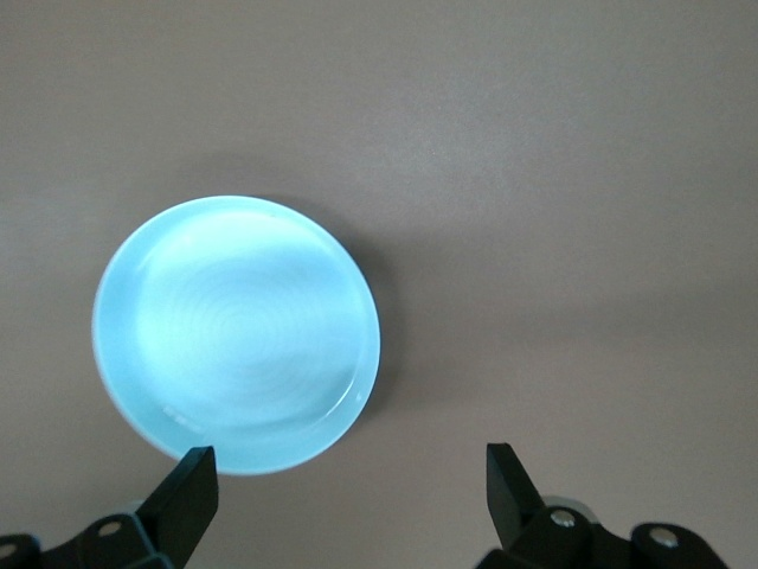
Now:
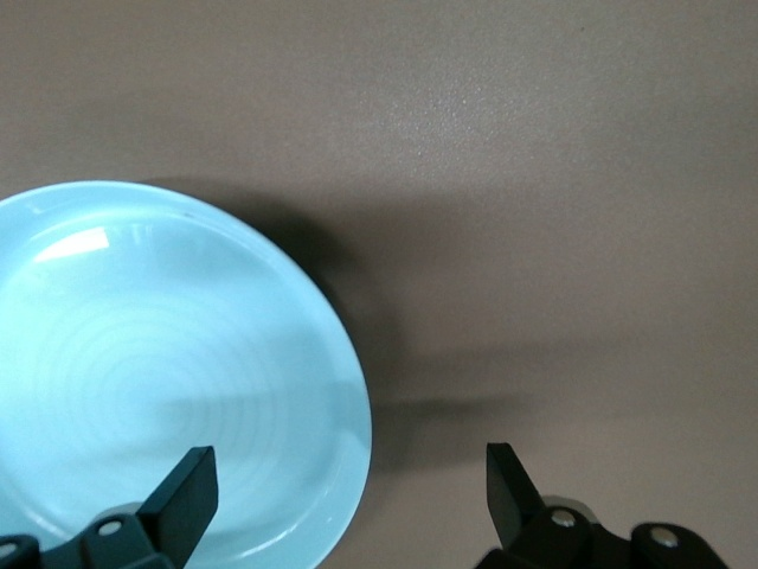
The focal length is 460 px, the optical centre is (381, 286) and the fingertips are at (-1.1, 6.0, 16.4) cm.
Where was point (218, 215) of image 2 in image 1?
[303, 220]
